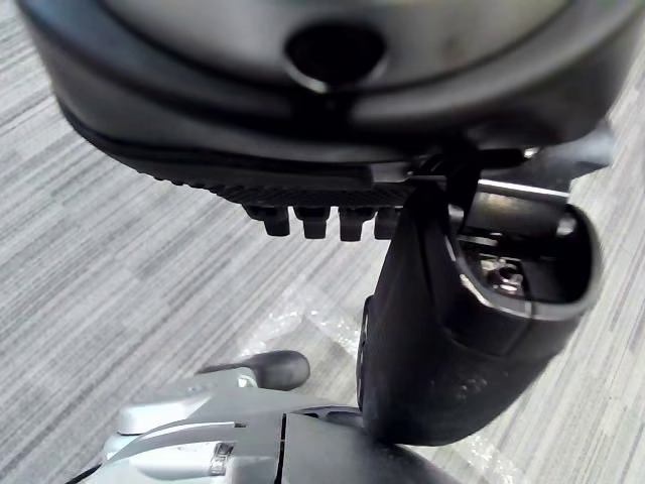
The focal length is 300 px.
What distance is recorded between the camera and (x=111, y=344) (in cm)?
49.4

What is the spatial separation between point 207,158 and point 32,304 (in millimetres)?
635

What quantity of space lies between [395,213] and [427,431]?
0.072m

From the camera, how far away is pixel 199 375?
477 millimetres

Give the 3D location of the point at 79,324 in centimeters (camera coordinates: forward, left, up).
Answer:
(49.0, 41.9, -10.3)

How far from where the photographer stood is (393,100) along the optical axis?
0.046 m

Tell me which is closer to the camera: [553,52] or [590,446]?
[553,52]

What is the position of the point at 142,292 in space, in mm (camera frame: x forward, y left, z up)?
(518, 333, -56)

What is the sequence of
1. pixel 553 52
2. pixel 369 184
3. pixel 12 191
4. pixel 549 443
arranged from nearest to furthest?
pixel 553 52 < pixel 369 184 < pixel 12 191 < pixel 549 443

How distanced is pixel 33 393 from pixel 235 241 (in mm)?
384

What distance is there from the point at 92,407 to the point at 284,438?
54.9 cm

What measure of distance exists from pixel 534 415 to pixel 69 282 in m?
0.982

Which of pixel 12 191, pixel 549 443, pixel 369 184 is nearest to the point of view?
pixel 369 184

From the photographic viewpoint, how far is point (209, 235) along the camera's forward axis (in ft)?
1.838

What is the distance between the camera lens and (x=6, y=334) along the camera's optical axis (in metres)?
0.464

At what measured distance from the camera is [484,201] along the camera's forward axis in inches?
2.15

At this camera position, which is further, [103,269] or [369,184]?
[103,269]

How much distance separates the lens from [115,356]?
1.614ft

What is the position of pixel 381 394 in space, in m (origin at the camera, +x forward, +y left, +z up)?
(0.075, -0.011, -0.033)

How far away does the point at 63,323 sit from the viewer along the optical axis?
0.486 m

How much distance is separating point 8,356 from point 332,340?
51.7 centimetres

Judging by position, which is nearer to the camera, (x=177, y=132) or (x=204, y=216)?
(x=177, y=132)

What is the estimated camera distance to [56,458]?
44.6 centimetres
